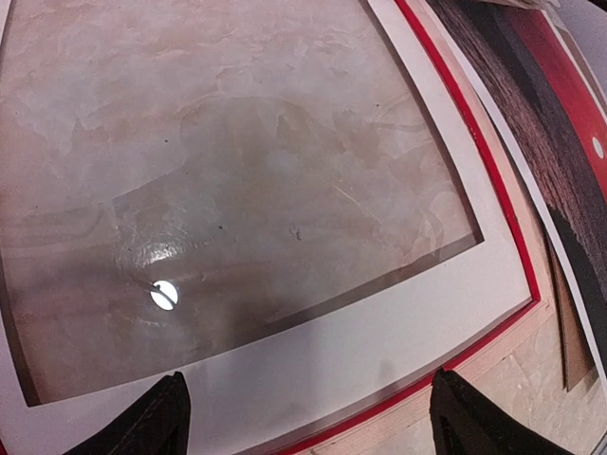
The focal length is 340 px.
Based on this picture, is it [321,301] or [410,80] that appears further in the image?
[410,80]

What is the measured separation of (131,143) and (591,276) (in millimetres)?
355

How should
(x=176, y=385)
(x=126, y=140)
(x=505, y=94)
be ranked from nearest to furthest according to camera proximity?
(x=176, y=385)
(x=126, y=140)
(x=505, y=94)

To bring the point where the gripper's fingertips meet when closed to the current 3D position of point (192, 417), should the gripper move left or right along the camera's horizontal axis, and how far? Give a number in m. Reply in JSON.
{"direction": "left", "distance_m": 0.051}

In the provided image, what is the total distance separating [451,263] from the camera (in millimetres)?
179

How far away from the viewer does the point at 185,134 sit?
0.155 metres

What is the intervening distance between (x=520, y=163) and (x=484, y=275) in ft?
0.318

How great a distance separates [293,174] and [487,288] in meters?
0.134

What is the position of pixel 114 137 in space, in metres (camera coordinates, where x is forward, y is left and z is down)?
(0.145, 0.095, -0.045)

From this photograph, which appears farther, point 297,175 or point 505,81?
point 505,81

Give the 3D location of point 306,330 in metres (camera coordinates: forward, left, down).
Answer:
(0.150, -0.001, 0.047)

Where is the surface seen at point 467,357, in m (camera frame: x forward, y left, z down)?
(0.167, -0.093, 0.074)

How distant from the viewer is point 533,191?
0.210m

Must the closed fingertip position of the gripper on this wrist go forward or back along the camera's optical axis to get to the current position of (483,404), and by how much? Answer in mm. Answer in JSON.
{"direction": "back", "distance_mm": 27}

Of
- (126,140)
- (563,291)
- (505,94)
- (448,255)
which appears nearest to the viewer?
(126,140)

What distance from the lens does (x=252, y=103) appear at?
16.8cm

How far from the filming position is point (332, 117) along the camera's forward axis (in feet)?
0.589

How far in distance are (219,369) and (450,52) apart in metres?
0.263

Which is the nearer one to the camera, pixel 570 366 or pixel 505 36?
pixel 570 366

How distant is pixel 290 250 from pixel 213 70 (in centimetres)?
10.7

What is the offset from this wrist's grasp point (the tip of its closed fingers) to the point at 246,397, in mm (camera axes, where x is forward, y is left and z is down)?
(42, 27, 25)

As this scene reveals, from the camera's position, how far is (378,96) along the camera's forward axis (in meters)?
0.192

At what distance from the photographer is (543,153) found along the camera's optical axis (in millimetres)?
227

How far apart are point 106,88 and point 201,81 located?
53 millimetres

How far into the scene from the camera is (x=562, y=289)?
7.92 inches

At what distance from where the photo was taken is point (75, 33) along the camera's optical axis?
0.487 ft

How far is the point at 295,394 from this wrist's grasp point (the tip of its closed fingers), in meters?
0.055
